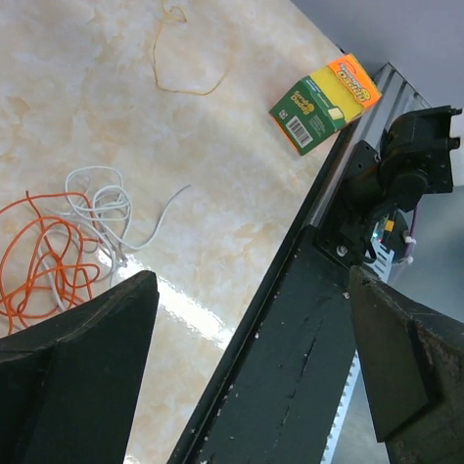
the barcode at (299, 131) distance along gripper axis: 30.8 cm
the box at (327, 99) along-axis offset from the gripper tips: 31.5 cm
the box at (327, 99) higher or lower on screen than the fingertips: higher
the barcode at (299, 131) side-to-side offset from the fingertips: right 5.7 cm
